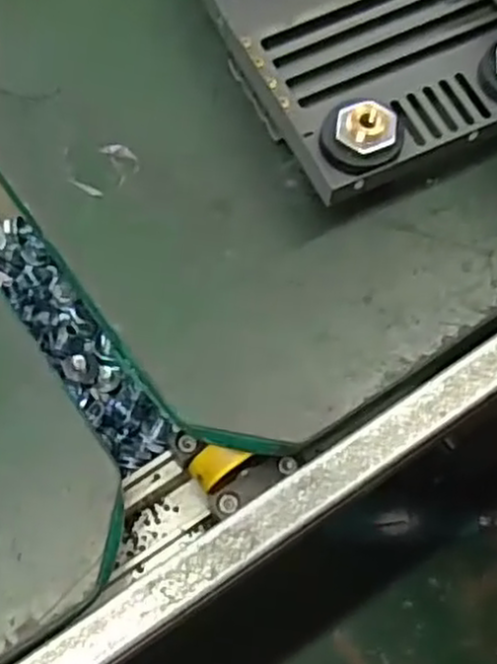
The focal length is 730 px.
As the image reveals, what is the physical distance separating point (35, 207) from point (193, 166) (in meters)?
0.082

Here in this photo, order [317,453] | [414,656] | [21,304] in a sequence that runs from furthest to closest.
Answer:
[414,656] > [21,304] > [317,453]

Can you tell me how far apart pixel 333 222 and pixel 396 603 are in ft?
2.631

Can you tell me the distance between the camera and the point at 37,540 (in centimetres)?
30.3

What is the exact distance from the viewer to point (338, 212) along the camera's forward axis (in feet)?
1.281

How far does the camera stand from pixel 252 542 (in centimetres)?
31.5

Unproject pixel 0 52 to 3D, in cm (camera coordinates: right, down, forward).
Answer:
(-13.3, -14.5, 41.3)

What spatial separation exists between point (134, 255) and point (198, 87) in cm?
10.1

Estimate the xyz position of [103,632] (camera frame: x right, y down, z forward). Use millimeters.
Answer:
(-62, 128, 293)

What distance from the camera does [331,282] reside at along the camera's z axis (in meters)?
0.374

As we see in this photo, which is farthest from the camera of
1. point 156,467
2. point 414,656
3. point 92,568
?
point 414,656

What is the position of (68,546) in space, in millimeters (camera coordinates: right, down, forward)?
(-78, 92, 303)

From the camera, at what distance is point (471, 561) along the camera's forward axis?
1.040 meters

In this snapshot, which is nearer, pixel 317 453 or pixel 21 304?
pixel 317 453

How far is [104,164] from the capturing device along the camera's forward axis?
38.6cm

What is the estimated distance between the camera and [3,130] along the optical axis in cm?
39.3

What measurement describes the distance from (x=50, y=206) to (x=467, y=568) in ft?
2.876

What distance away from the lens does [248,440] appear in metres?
0.336

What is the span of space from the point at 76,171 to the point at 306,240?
0.120 meters

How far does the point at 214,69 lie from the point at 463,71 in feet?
0.409

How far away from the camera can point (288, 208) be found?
0.387 metres

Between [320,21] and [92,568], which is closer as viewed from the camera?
[92,568]

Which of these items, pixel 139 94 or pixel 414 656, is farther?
pixel 414 656
